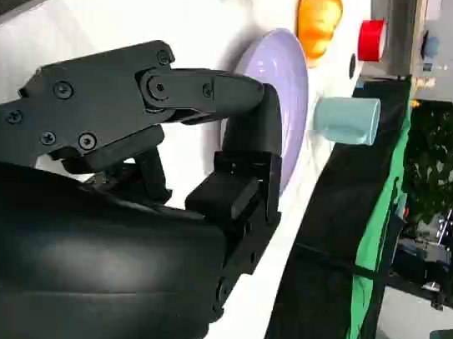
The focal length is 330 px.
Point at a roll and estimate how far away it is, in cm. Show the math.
Location: (320, 19)
Endpoints: (296, 22), (337, 27)
Size in the image = √((337 − 296)² + (27 − 22)²) = 41 px
True size ≈ 5.3 cm
Depth = focal length × true size ÷ size in the image = 330 × 5.3 ÷ 41 = 42.7 cm
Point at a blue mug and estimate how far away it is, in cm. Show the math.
Location: (348, 120)
Endpoints: (345, 143), (347, 97)
Size in the image = √((347 − 345)² + (143 − 97)²) = 46 px
True size ≈ 7.9 cm
Depth = focal length × true size ÷ size in the image = 330 × 7.9 ÷ 46 = 56.7 cm
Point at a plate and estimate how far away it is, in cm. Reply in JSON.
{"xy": [292, 73], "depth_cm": 40.2}
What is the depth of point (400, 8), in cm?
181.9
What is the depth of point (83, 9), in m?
0.176
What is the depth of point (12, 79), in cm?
15.2
